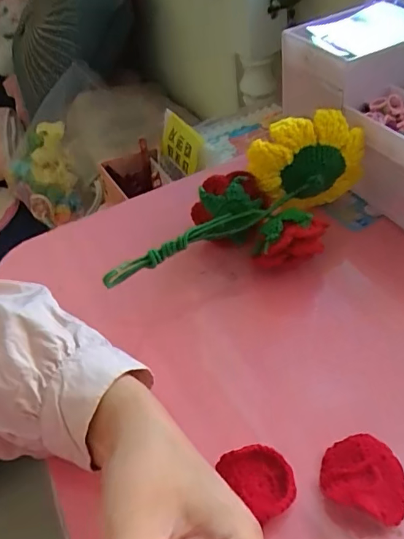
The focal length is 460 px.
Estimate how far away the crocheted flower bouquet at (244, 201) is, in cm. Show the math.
Endpoints: (112, 288), (322, 109)
Actual size ≈ 23.2 cm
Size in the image = sqrt((322 - 112)^2 + (288 - 109)^2) = 276 px
Distance = focal length * actual size / size in the image = 460 * 23.2 / 276 = 38.7 cm
